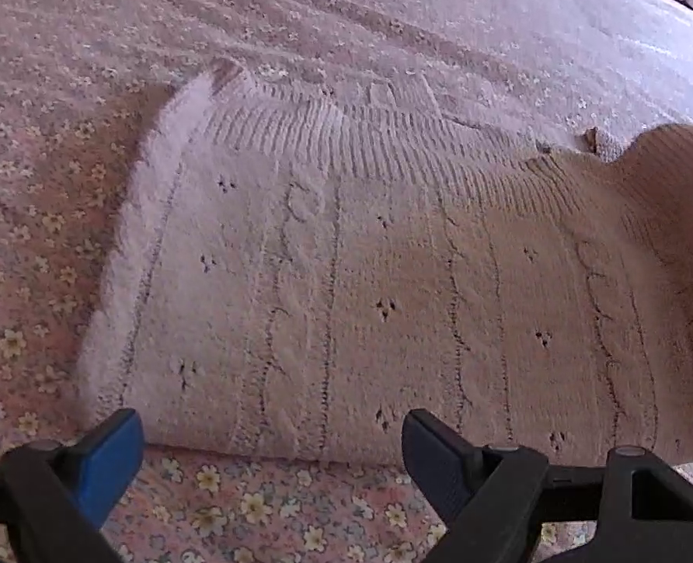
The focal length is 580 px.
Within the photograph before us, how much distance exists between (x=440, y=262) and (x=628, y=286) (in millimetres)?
101

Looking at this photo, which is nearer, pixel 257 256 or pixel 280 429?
pixel 280 429

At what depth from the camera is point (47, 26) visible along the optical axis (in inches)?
13.86

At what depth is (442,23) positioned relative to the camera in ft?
1.635

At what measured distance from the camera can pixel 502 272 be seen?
0.842 ft

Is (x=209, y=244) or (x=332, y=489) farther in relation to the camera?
(x=209, y=244)

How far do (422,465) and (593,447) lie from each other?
0.398 feet

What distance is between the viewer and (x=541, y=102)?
0.434m

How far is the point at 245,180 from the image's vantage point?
0.260 meters

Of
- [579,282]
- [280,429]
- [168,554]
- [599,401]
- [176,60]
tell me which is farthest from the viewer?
[176,60]

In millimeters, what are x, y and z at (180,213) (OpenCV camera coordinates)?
(-69, -29, 234)

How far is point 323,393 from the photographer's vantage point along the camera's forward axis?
0.205m

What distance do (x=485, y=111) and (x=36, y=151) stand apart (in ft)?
0.952

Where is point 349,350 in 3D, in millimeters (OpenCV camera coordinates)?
(2, 26, 218)

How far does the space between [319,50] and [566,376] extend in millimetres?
291

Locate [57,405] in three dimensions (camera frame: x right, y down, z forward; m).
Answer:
(-0.103, 0.046, 0.187)

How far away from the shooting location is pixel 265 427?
0.633 feet

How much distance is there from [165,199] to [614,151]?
0.325 meters

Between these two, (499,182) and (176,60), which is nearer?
(499,182)

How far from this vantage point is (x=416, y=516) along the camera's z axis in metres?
0.202

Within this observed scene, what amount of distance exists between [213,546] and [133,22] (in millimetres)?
369

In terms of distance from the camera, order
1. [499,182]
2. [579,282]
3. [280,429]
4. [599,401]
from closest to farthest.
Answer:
[280,429], [599,401], [579,282], [499,182]

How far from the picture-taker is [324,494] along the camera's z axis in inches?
7.82
